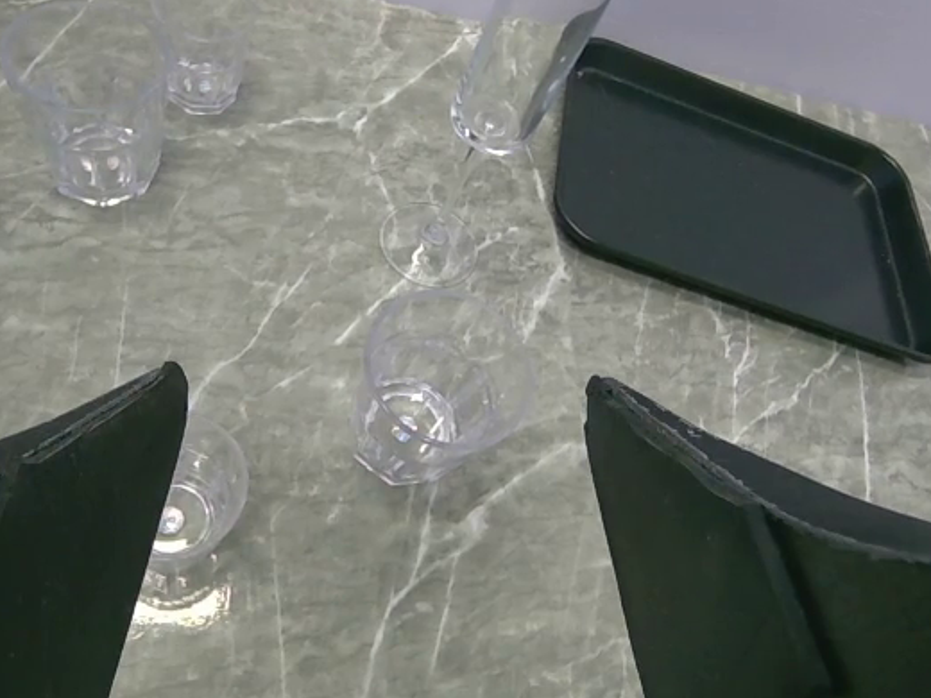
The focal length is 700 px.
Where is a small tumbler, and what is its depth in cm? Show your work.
Position in the image: (192, 0)
Endpoints: (171, 45), (241, 32)
Apparent size = √((241 - 171)² + (45 - 32)²) = 71 px
Actual size ≈ 5.3 cm
Distance from the camera = focal length · actual size / apparent size = 700 · 5.3 / 71 = 52.3 cm
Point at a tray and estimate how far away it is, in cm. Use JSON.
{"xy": [697, 185], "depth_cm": 59.2}
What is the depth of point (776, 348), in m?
0.521
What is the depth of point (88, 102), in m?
0.448
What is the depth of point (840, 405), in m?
0.510
